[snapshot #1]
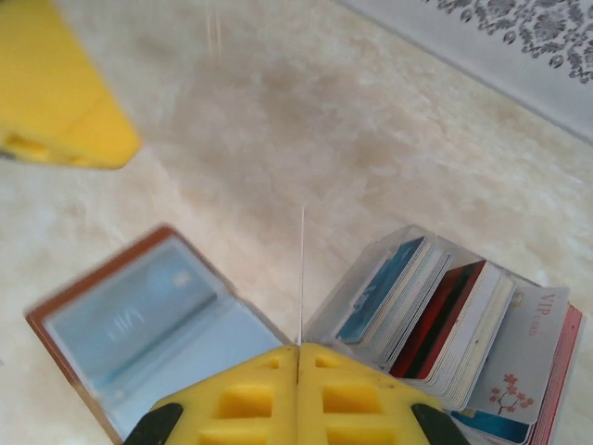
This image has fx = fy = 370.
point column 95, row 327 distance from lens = 22.0 centimeters
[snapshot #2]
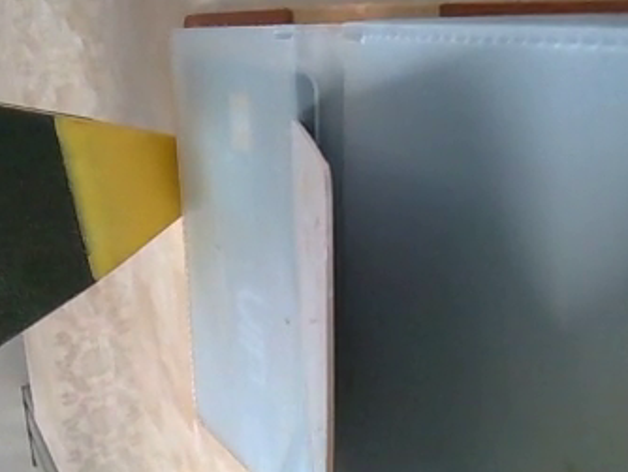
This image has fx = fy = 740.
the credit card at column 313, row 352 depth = 12.3 centimeters
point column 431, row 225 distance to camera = 9.7 centimeters
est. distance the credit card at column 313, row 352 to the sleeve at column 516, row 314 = 4.5 centimeters
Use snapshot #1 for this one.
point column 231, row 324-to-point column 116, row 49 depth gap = 16.1 centimeters
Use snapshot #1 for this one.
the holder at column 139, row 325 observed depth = 22.4 centimeters
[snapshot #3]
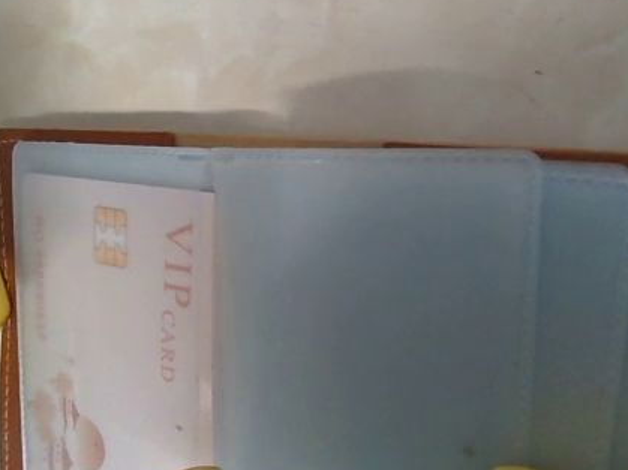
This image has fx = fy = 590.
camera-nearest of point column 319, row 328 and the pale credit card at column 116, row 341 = point column 319, row 328
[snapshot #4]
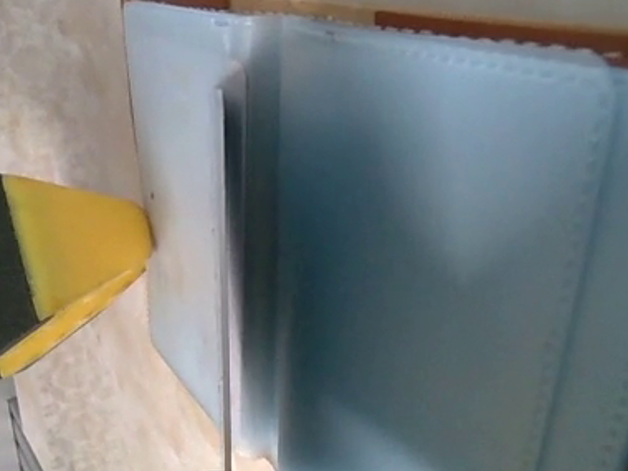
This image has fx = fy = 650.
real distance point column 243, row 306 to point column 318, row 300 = 2.0 centimeters
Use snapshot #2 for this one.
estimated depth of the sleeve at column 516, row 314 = 8.6 centimeters
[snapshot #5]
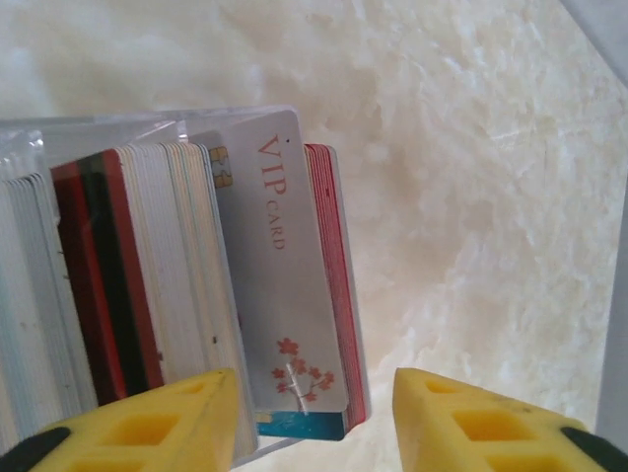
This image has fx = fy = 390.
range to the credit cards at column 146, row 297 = 8.4 centimeters
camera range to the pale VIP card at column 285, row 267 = 9.9 centimeters
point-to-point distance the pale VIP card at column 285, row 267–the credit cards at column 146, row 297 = 3.3 centimeters
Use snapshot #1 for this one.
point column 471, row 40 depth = 46.1 centimeters
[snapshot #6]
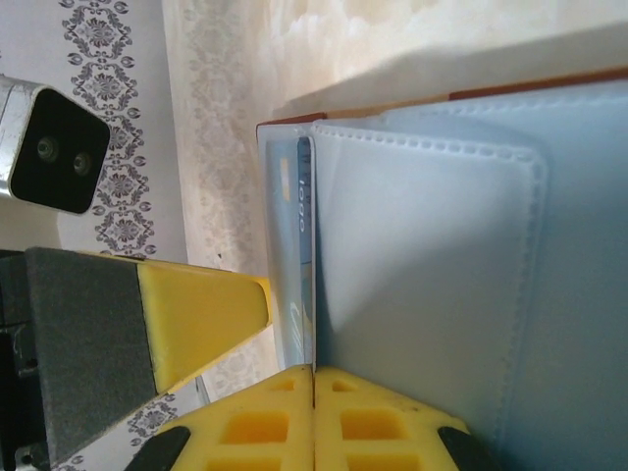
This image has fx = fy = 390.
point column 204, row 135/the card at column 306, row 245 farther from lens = point column 204, row 135
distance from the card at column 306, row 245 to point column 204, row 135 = 22.0 centimeters
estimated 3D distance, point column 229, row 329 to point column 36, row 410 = 6.0 centimeters
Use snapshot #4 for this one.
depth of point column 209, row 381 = 15.4 centimeters
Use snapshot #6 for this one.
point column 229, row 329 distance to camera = 12.3 centimeters
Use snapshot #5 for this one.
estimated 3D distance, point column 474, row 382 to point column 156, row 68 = 27.3 centimeters
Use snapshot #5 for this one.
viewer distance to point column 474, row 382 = 27.3 centimeters
